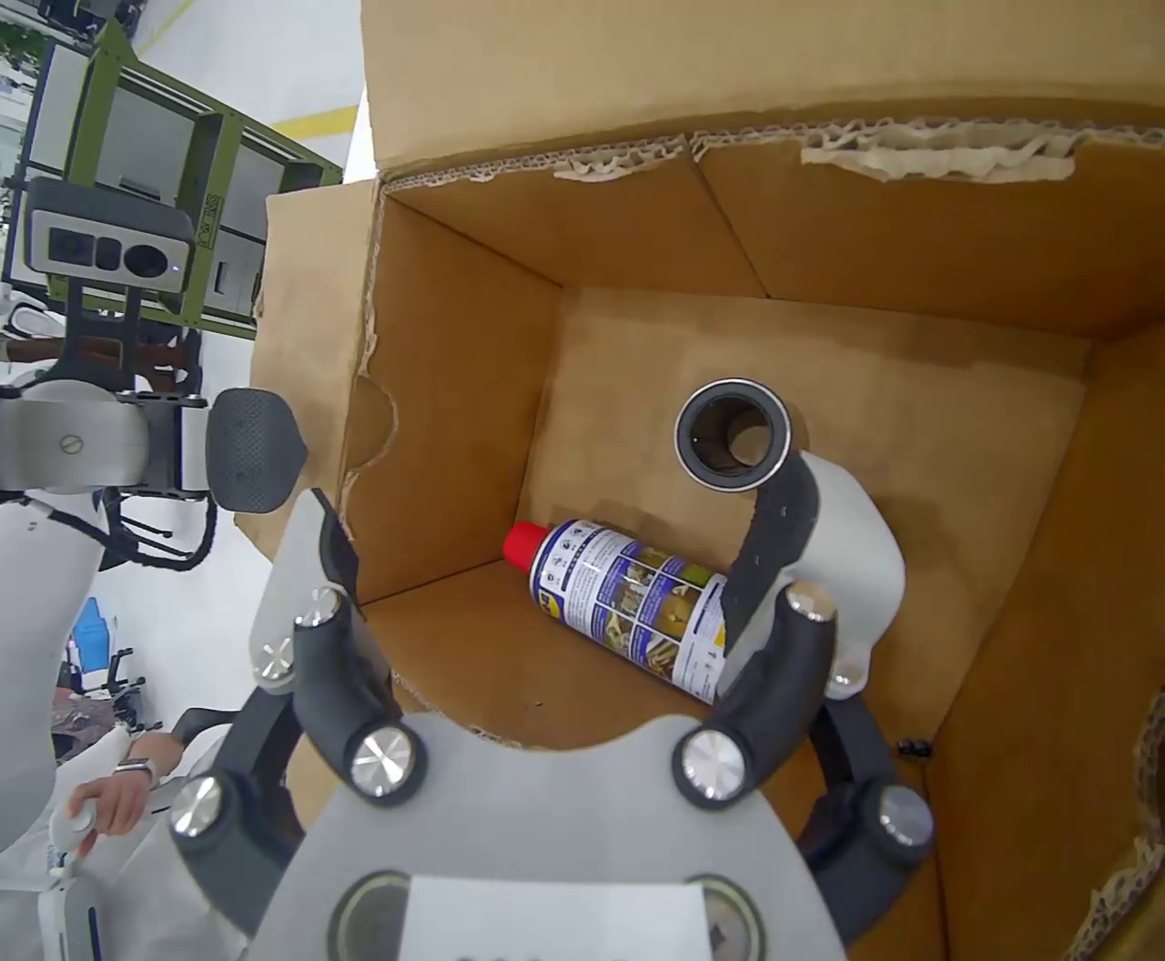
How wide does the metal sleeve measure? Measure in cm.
5.1 centimeters

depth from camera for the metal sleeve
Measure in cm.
24.3 centimeters

